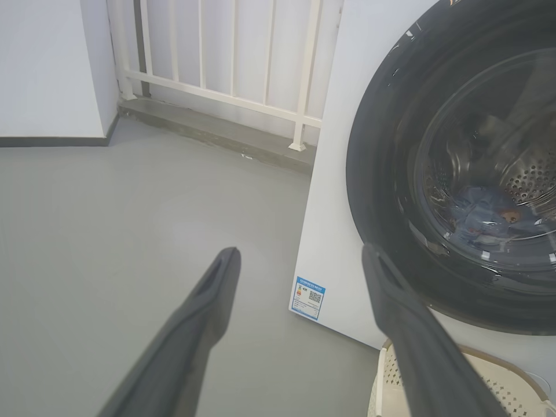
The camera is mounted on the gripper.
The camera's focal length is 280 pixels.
(1) how far away is the blue label sticker at column 310, row 296 from the camera in this shot
Roughly is fine.
Solution: 601 millimeters
(2) what's the real distance the white railing at column 233, row 58 to the light blue printed clothes at column 483, row 217
Roughly is fine.
Solution: 1246 millimeters
(3) From where the camera stands, is the white wall at column 14, row 64 or the spot at column 335, row 310 closer?
Solution: the spot at column 335, row 310
(4) From the camera, how far is the white railing at column 233, row 58? Roughly is fine.
Solution: 1323 millimeters
